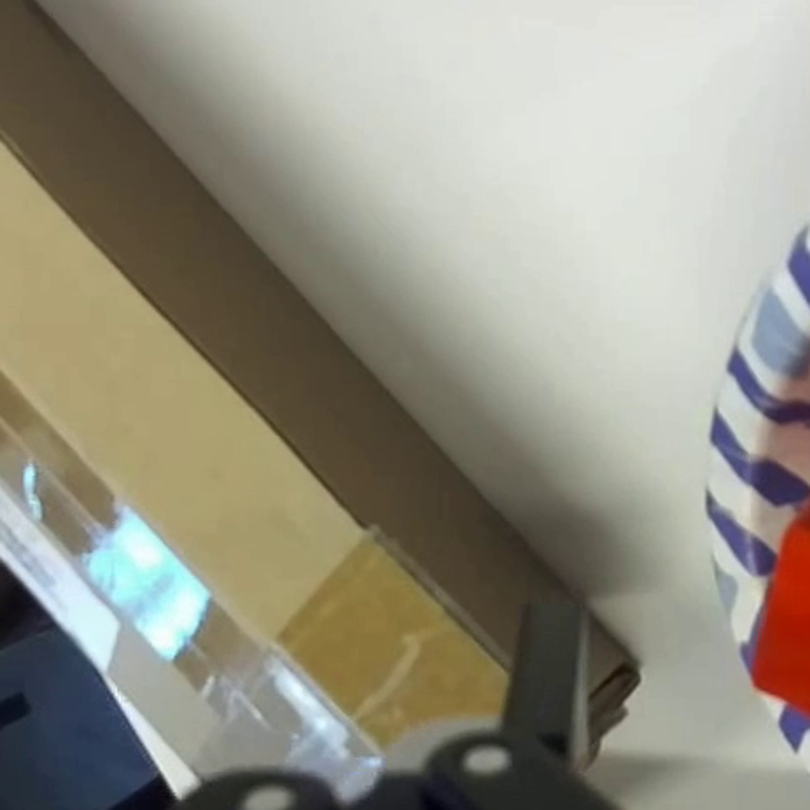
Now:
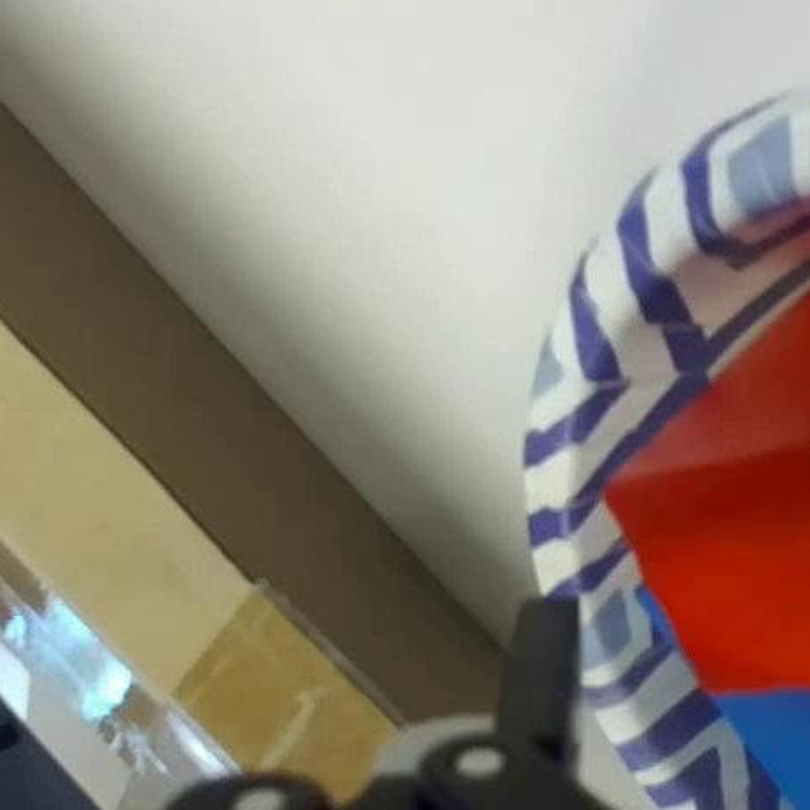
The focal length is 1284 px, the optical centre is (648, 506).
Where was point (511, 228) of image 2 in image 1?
[612, 189]
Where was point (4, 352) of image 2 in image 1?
[124, 305]
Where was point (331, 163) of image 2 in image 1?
[432, 126]
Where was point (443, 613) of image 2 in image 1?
[527, 565]
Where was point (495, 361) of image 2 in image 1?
[589, 319]
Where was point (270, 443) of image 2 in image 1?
[361, 399]
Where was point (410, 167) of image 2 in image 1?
[512, 129]
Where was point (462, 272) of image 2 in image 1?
[560, 232]
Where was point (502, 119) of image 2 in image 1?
[609, 83]
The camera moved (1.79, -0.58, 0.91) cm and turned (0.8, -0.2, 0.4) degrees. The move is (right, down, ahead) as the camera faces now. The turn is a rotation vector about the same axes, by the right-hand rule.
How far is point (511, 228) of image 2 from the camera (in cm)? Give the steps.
In image 1: (612, 189)
Lens distortion: small
Without the rotation = (612, 189) rotated by (-0.8, 0.2, -0.4) degrees = (614, 208)
Parallax in x = 614 − 511 = 103 px
Pixels from centre = 614 − 648 = -34 px
Depth = (focal length × move right − pixels from centre × move ahead) ÷ parallax = (1284 × 1.79 − (-34) × 0.91) ÷ 103 = (2298.36 − (-30.94)) ÷ 103 = 2329.3 ÷ 103 = 22.6 cm
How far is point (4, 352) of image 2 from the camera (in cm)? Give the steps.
In image 1: (124, 305)
Lens distortion: small
Without the rotation = (124, 305) rotated by (-0.8, 0.2, -0.4) degrees = (129, 327)
Parallax in x = 129 − 4 = 125 px
Pixels from centre = 129 − 648 = -519 px
Depth = (focal length × move right − pixels from centre × move ahead) ÷ parallax = (1284 × 1.79 − (-519) × 0.91) ÷ 125 = (2298.36 − (-472.29)) ÷ 125 = 2770.65 ÷ 125 = 22.2 cm
